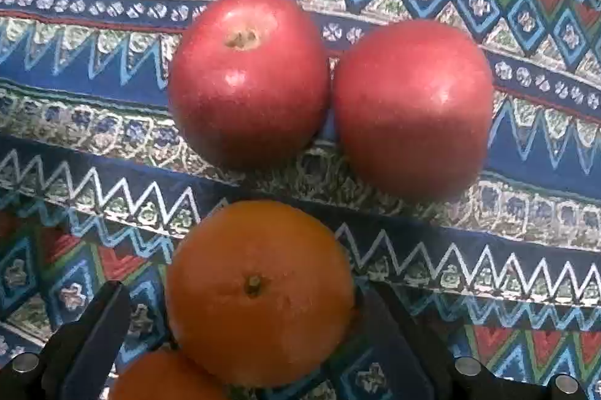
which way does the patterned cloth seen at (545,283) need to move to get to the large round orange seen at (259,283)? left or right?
Left.
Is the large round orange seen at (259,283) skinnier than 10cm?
Yes.
